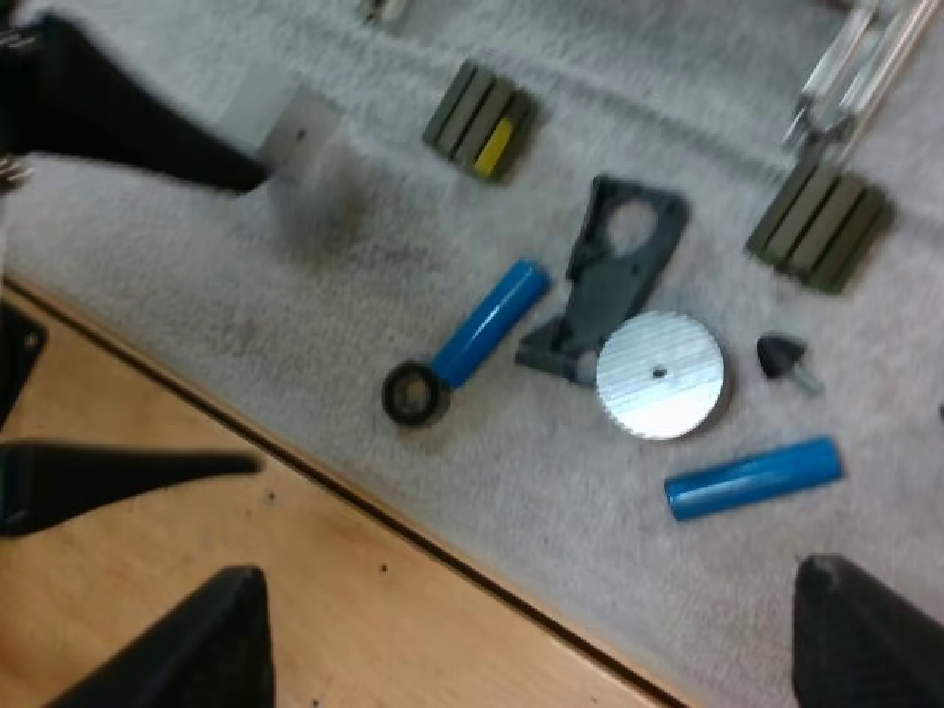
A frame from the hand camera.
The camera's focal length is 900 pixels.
[request] in the photo, does the round silver disc located at <660, 368> have to go down or up to get to the blue cylinder located at <713, 490>?
[reply] down
[request] For grasp planning: is the width of the round silver disc located at <660, 368> more than 9 centimetres?
[reply] no
[request] Estimate the width of the blue cylinder located at <713, 490>: is it above 3 centimetres?
[reply] no
